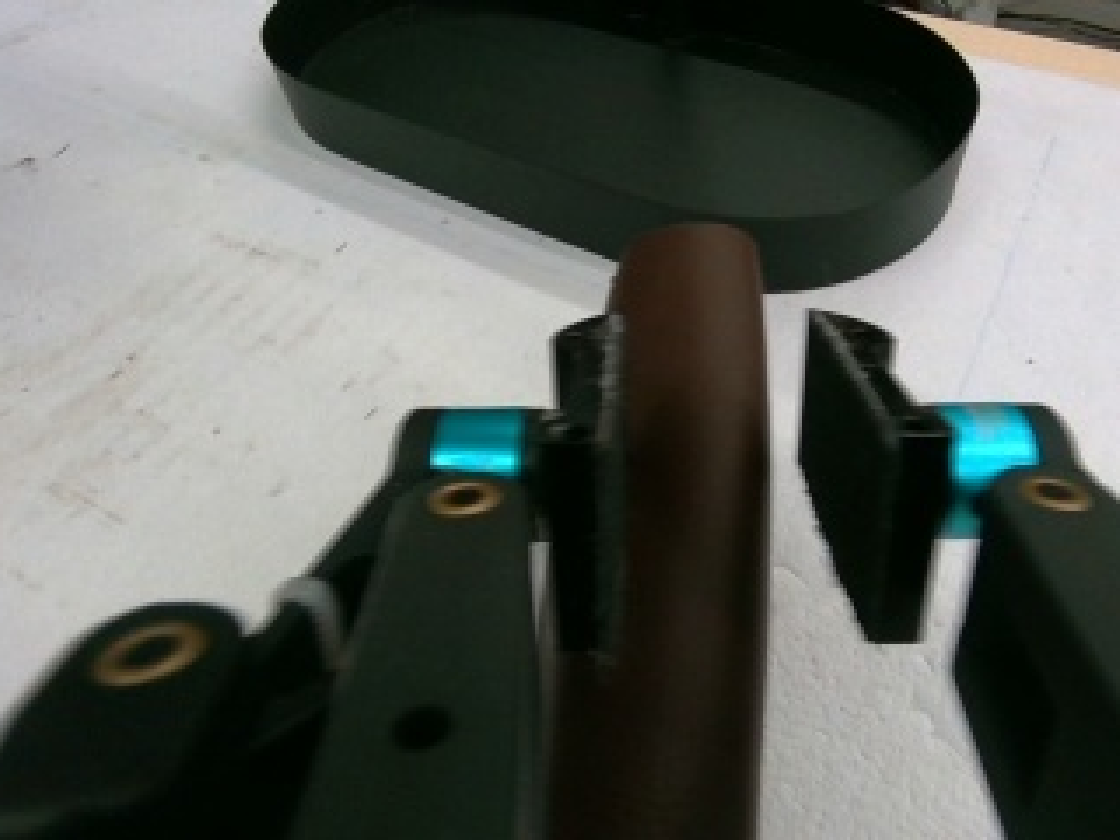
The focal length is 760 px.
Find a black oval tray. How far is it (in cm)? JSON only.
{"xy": [610, 120], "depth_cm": 31.2}
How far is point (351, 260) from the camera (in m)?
0.262
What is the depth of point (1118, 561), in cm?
6.4
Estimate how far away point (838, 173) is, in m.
0.282
